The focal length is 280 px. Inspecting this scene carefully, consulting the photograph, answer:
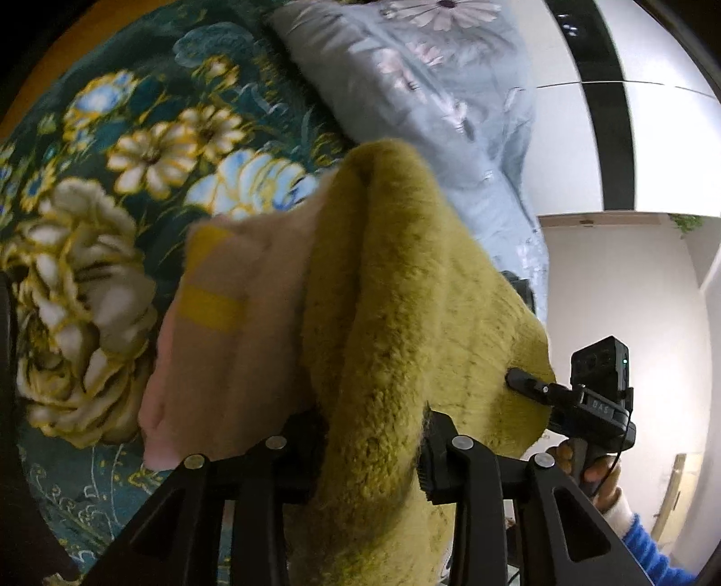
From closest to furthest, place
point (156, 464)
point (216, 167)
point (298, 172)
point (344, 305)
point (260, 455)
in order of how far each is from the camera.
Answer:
point (260, 455) < point (344, 305) < point (156, 464) < point (216, 167) < point (298, 172)

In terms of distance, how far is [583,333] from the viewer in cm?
193.3

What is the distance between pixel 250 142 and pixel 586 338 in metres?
2.757

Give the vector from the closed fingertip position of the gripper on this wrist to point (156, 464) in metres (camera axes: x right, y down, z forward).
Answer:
(-0.187, 0.104, 0.040)

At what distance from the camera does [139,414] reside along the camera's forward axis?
17.4 centimetres

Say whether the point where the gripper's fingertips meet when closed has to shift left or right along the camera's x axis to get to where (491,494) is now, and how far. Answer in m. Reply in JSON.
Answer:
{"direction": "right", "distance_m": 0.033}

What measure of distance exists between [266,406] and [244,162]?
26.8 cm

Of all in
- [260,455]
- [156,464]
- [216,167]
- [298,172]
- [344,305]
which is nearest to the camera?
[260,455]

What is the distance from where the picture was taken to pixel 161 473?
185 mm

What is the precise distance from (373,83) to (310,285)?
31.7 centimetres

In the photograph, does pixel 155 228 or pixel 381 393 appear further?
pixel 155 228

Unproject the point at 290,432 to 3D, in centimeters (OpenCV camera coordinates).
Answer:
(-2.3, 3.9, 8.2)

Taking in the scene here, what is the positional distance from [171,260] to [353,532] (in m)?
0.252

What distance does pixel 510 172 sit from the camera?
871 millimetres

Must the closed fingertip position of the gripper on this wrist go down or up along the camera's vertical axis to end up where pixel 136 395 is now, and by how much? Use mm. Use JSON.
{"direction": "down", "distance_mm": 40}

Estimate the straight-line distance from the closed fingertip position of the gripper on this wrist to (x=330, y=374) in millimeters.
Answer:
41

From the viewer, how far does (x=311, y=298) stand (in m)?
0.103

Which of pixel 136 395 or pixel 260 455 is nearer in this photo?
pixel 260 455

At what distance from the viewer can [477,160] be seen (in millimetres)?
356

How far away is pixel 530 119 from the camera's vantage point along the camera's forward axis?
59.2cm

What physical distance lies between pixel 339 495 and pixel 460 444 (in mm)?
38

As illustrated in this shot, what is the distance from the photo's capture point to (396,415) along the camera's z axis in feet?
0.231

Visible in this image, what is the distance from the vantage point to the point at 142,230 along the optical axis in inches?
7.18

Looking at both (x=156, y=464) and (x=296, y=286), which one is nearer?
(x=296, y=286)

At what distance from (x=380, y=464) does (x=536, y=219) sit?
1.692m

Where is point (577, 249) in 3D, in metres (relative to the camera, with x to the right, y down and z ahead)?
(2.289, -0.667, 2.223)

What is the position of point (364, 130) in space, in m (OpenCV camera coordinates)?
(0.004, -0.254, 0.328)
